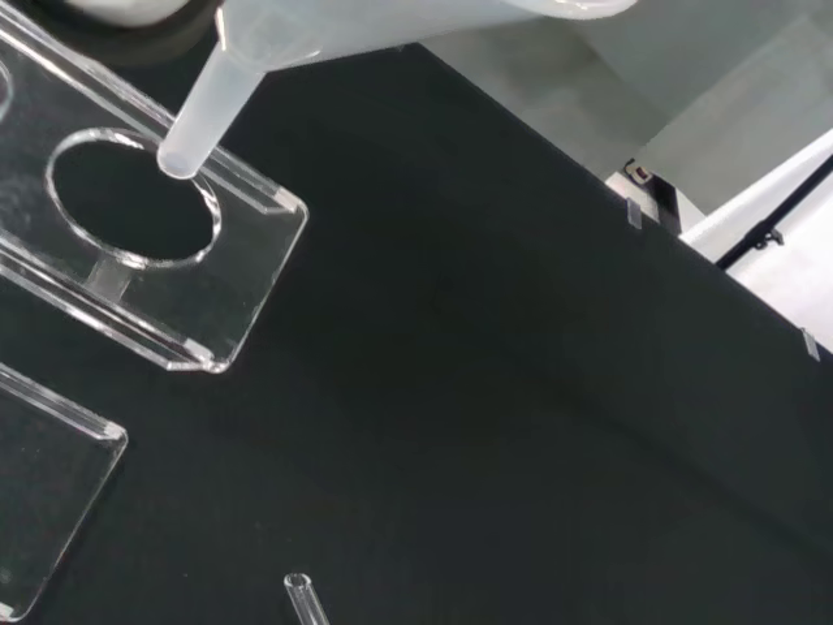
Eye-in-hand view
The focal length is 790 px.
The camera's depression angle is 39 degrees.
